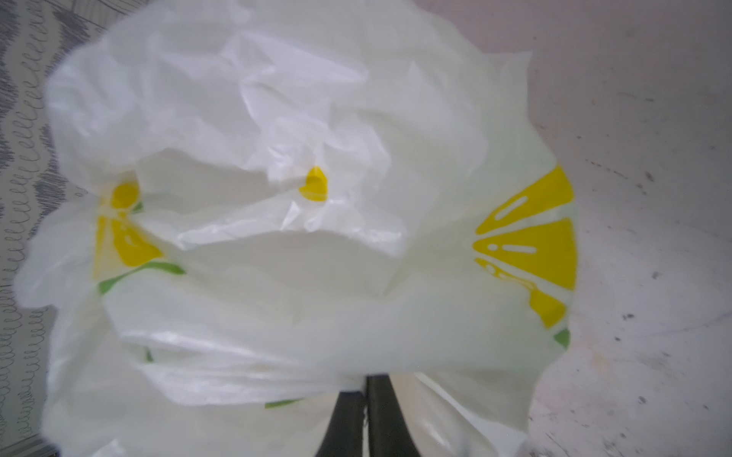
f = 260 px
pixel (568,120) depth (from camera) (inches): 6.2
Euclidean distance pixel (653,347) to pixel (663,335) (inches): 0.3
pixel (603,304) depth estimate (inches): 6.0
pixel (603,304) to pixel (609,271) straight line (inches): 0.7
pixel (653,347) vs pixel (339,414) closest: pixel (339,414)
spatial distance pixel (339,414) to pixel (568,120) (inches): 7.6
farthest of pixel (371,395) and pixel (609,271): pixel (609,271)
